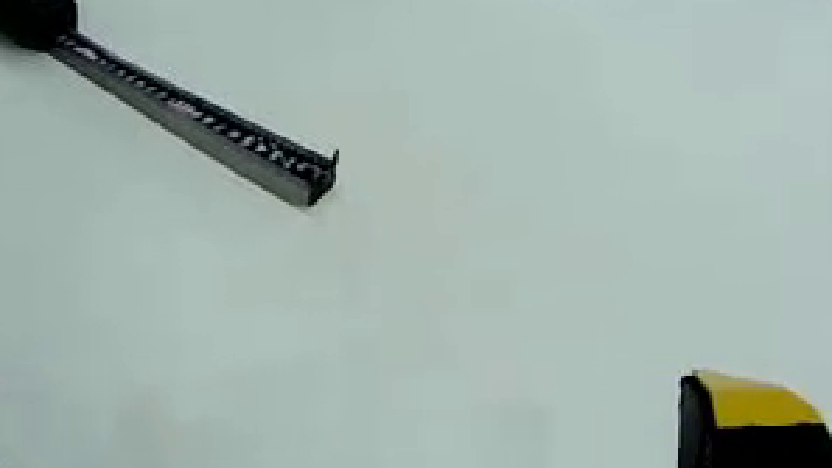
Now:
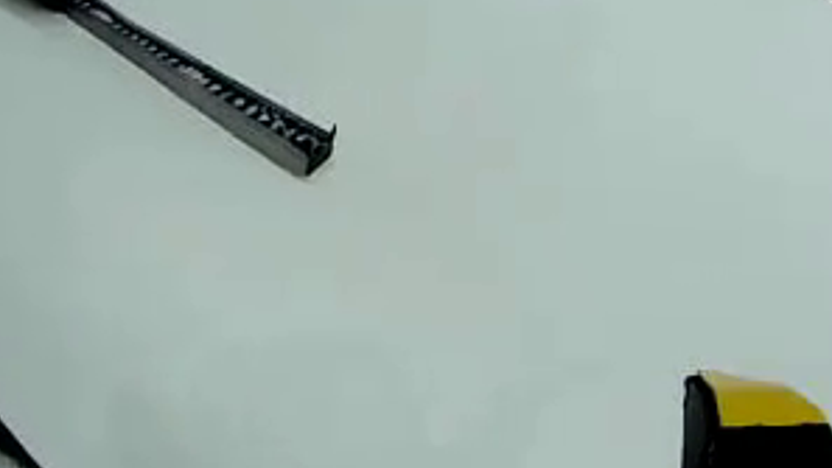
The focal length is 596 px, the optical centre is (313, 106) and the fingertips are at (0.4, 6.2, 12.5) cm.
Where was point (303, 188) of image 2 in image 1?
[304, 218]
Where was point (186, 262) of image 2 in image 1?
[186, 302]
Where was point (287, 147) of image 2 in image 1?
[287, 177]
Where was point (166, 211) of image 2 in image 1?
[163, 251]
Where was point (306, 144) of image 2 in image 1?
[307, 172]
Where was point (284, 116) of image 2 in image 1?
[282, 145]
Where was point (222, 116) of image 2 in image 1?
[216, 149]
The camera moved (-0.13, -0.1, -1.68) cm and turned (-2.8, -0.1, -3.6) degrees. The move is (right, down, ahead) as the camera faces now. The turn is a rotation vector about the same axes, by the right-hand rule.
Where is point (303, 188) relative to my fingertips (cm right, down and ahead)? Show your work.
Same point in image 1: (304, 218)
Lens distortion: small
Corrected for the turn = (304, 218) rotated by (2.8, 0.1, 3.6) degrees = (299, 187)
Shift in x = 299 - 303 = -4 px, too small to triangulate
Depth by eye: about 33.0 cm
Right of the camera = (x - centre x) * depth / focal length = (303 - 313) * 33.0 / 596 = -0.6 cm
Down from the camera = (y - centre y) * depth / focal length = (188 - 106) * 33.0 / 596 = 4.5 cm
Offset = (right, down, depth) - fingertips = (-0.6, 4.5, 33.0) - (0.4, 6.2, 12.5) = (-1.0, -1.7, 20.5) cm
Between the fingers? no
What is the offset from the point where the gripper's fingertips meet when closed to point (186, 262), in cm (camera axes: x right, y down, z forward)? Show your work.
Same point in image 1: (186, 302)
Lens distortion: small
Corrected for the turn = (186, 302) rotated by (2.8, 0.1, 3.6) degrees = (178, 262)
Shift in x = 178 - 186 = -8 px, too small to triangulate
Depth by eye: about 28.3 cm
Right of the camera: about -6.3 cm
Down from the camera: about 7.7 cm
Offset = (right, down, depth) - fingertips = (-6.3, 7.7, 28.3) - (0.4, 6.2, 12.5) = (-6.7, 1.5, 15.8) cm
Between the fingers? no
